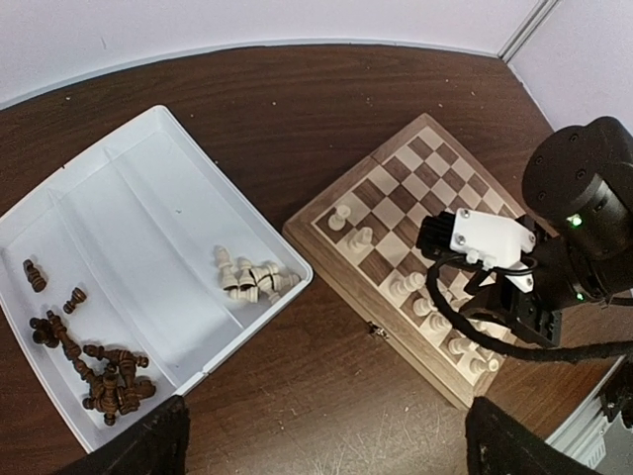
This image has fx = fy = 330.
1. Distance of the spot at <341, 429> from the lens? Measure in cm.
That's 29.7cm.
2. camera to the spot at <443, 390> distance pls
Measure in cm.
That's 32.3cm.
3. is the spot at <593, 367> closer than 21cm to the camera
No
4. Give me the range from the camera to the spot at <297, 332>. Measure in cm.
It's 32.3cm away.
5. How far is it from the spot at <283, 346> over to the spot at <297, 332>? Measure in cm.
Somewhere around 2.0cm.
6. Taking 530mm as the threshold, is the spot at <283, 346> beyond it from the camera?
No
